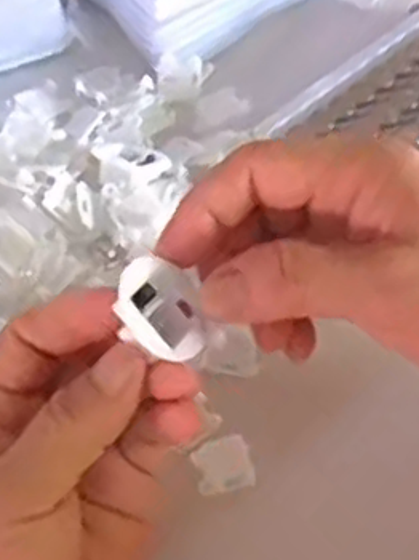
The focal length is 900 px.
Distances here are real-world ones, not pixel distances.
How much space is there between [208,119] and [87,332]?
0.525ft

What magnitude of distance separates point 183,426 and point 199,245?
56 mm

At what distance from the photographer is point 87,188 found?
1.277 feet

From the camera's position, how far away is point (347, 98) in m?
0.39

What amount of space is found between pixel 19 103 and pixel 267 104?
0.367 feet

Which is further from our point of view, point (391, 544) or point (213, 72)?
point (213, 72)

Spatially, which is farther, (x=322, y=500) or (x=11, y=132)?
(x=11, y=132)

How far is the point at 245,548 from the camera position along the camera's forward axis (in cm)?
32.3

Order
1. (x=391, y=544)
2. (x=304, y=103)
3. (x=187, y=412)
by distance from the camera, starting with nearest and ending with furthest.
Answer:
(x=187, y=412) < (x=391, y=544) < (x=304, y=103)

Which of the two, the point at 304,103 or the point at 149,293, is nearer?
the point at 149,293

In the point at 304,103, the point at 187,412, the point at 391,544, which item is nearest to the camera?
the point at 187,412

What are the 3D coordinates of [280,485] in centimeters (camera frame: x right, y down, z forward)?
(2.6, 7.7, 32.9)

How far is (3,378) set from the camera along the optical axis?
0.947 feet

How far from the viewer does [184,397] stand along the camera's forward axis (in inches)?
10.55

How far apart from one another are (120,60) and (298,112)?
0.10 m

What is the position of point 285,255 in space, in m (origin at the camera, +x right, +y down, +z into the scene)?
(0.022, -0.007, 0.261)

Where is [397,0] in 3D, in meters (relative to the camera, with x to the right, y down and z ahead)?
(0.091, -0.134, 0.438)

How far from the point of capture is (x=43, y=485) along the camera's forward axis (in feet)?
0.86

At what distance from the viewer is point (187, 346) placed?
0.892 ft

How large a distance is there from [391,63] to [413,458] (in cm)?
17.6

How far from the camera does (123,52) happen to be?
0.44 metres

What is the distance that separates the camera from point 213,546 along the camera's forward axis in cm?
32.1

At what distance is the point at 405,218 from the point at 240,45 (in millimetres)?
200
